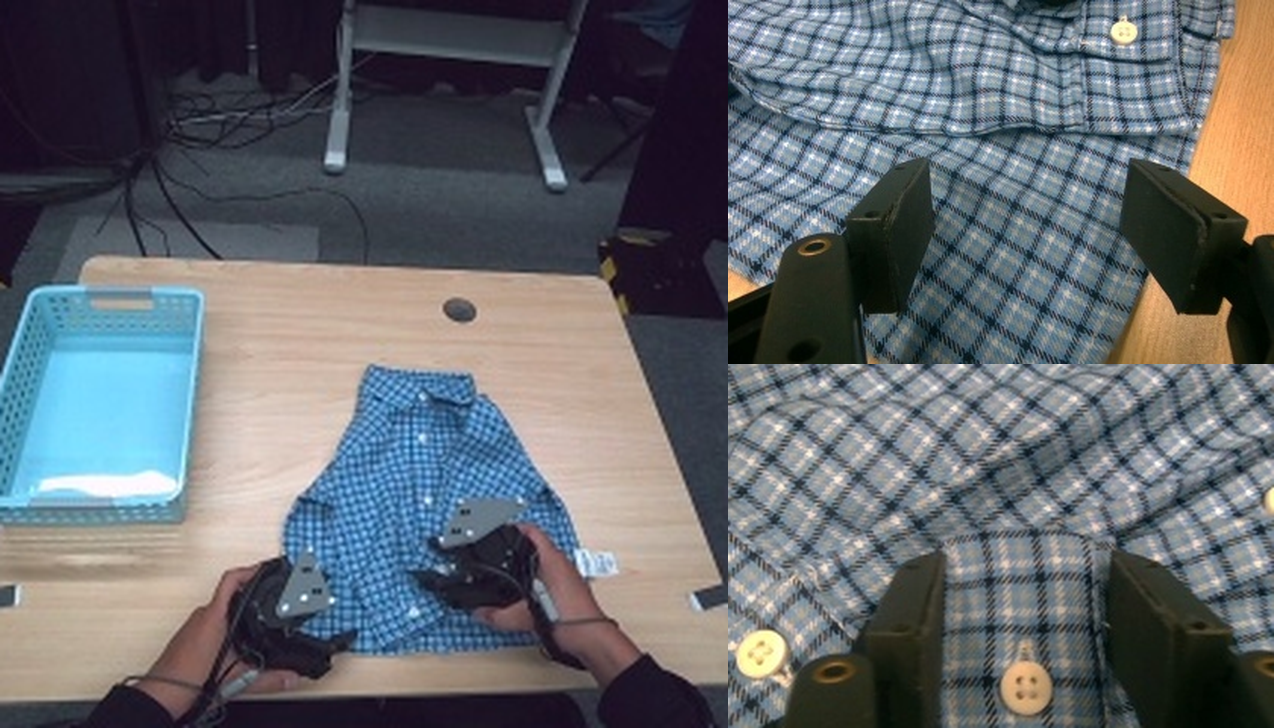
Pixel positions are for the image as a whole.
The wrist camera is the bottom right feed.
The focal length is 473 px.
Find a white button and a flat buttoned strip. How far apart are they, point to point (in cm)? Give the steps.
White button: at (1026, 688), depth ≈ 10.2 cm
Flat buttoned strip: at (1019, 579), depth ≈ 10.7 cm
Difference in the image plane ≈ 2.3 cm
Depth difference = 10.7 - 10.2 = 0.5 cm
Distance = sqrt(difference in the image plane^2 + depth difference^2) = sqrt(2.3^2 + 0.5^2) = 2.4 cm
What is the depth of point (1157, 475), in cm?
13.0
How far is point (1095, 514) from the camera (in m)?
0.118
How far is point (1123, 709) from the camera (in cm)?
9.1
